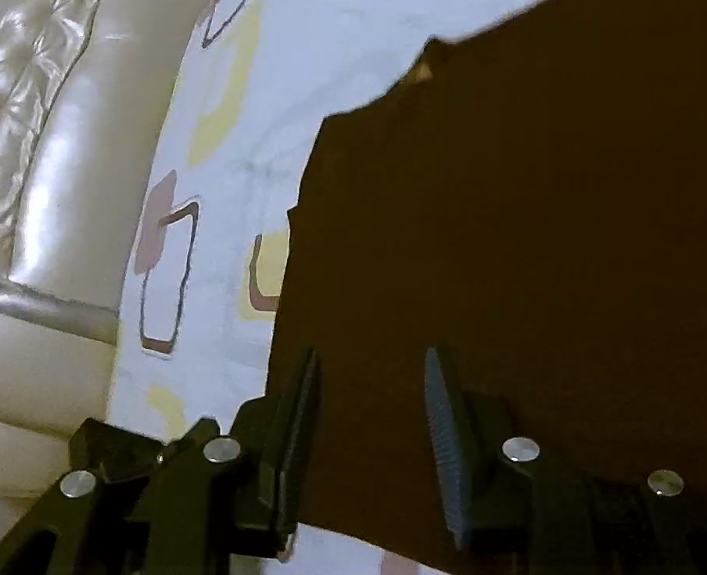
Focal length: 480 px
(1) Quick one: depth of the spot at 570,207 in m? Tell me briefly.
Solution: 0.170 metres.
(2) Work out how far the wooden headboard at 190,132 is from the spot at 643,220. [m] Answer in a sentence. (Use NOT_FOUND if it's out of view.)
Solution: NOT_FOUND
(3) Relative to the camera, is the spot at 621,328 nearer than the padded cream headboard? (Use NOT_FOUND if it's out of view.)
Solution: Yes.
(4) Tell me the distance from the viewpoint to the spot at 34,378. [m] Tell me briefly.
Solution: About 0.790 metres from the camera.
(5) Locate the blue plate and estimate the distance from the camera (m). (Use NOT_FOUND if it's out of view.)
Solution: NOT_FOUND
